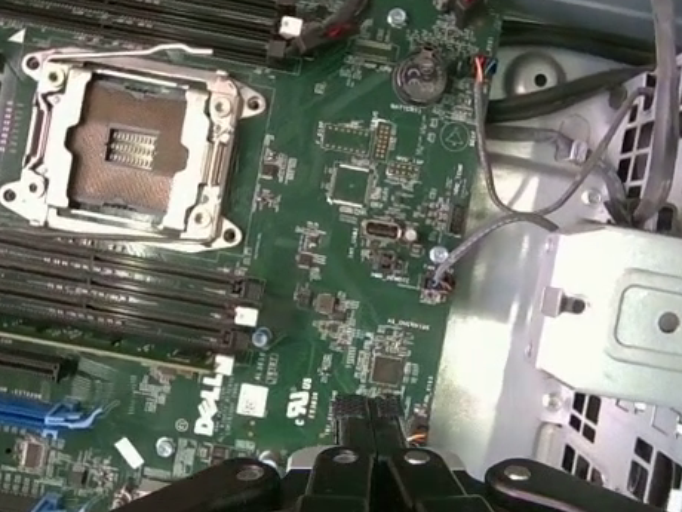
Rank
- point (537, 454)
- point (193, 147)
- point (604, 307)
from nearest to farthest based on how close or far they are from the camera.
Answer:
point (604, 307) → point (193, 147) → point (537, 454)

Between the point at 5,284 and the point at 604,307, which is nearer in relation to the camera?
the point at 604,307

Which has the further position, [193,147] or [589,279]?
[193,147]

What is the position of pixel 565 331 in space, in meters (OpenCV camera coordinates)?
(0.065, 0.022, 0.169)

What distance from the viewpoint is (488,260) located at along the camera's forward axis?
26.4 centimetres

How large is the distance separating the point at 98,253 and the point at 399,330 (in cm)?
13.0

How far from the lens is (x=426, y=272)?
0.247 metres

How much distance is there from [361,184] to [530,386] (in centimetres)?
12.0

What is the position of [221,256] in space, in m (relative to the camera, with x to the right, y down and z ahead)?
(-0.050, 0.000, 0.246)

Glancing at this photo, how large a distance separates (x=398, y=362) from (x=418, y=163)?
0.085m

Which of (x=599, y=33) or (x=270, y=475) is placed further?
(x=599, y=33)

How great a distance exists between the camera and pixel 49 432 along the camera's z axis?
233 mm

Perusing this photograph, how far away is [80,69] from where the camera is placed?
0.235m

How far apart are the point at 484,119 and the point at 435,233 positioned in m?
0.052

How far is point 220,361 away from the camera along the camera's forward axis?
0.229 m

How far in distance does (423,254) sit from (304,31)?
0.102 meters

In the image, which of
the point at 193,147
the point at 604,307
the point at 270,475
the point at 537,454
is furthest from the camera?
the point at 537,454

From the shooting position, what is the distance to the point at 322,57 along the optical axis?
24.4 cm

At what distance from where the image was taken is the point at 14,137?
242 mm

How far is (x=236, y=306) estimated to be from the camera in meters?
0.232

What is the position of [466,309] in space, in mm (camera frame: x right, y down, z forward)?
(57, 24, 265)

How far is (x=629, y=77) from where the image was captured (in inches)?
10.14

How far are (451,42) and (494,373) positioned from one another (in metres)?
0.147
